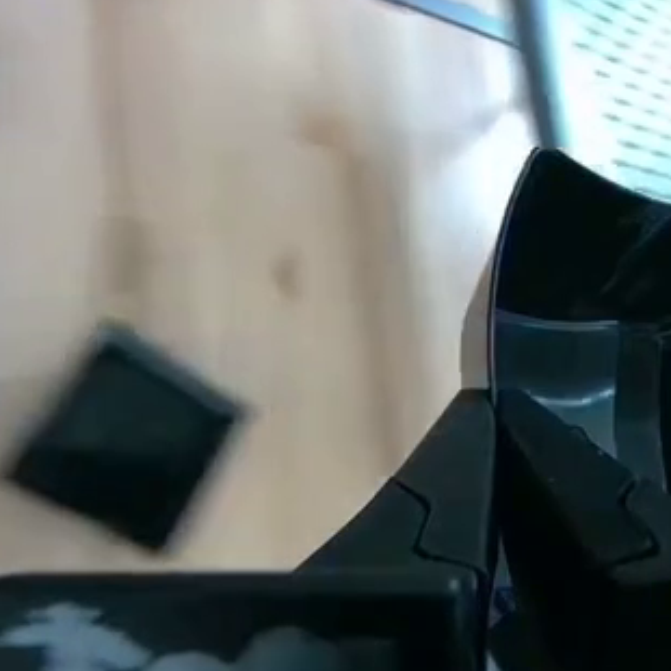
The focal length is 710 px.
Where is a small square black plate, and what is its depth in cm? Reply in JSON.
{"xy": [120, 453], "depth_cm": 24.4}
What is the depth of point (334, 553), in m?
0.061
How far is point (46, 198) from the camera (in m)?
0.261
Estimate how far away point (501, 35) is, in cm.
45.5
